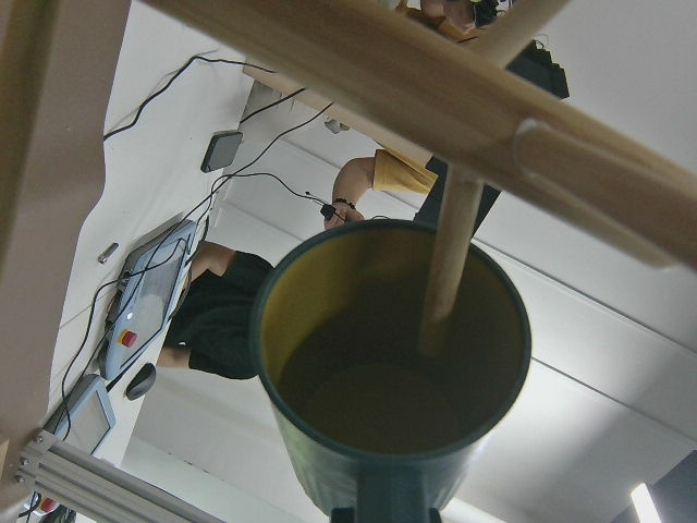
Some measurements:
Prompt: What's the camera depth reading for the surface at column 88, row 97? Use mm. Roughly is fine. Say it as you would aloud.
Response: three hundred sixty-eight millimetres

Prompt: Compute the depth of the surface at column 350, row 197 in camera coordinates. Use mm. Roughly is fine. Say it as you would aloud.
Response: one thousand four hundred sixty millimetres

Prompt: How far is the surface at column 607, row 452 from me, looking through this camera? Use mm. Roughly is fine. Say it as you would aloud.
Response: two thousand seven hundred fifty-seven millimetres

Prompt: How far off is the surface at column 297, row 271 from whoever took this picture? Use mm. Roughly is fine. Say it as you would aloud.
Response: one hundred sixty-one millimetres

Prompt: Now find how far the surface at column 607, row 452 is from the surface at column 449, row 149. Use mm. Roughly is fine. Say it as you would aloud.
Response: three thousand one hundred sixty millimetres

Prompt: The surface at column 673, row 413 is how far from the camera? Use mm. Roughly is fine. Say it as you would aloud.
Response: two thousand six hundred nine millimetres

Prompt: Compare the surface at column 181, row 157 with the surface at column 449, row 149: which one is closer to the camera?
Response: the surface at column 449, row 149

